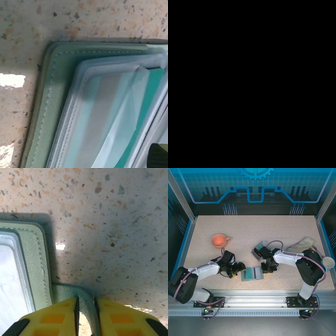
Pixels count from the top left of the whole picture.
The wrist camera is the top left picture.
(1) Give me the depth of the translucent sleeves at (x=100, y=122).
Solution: Approximately 123 mm.
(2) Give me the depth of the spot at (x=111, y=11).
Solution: Approximately 102 mm.
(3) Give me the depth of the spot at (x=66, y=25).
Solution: Approximately 91 mm.
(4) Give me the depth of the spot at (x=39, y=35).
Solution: Approximately 85 mm.
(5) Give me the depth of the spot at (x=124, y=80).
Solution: Approximately 119 mm.
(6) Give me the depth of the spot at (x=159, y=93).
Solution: Approximately 149 mm.
